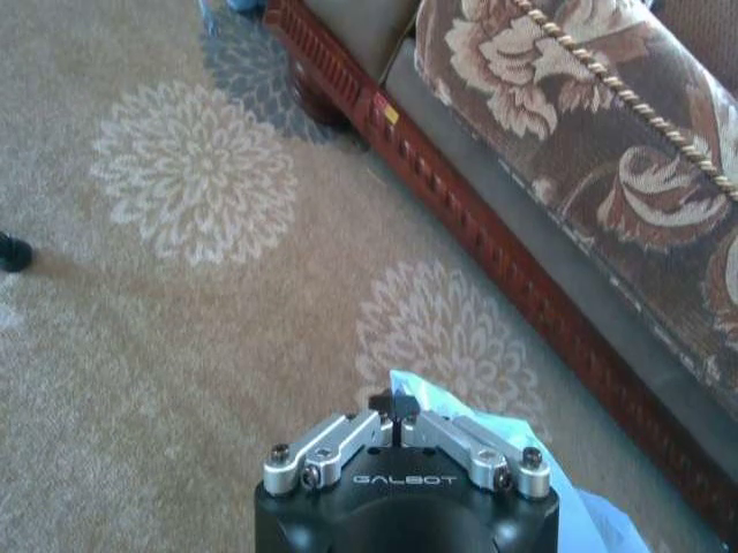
Question: Camera distance of the surface at (300, 95)?
Answer: 837 millimeters.

Question: Out of the surface at (341, 134) and the surface at (63, 371), which is closer in?
Answer: The surface at (63, 371).

Question: Which is further into the scene, the surface at (359, 74) or the surface at (128, 316)?
Answer: The surface at (359, 74).

Question: Estimate the distance from the camera to the surface at (560, 51).
Answer: 505 millimeters.

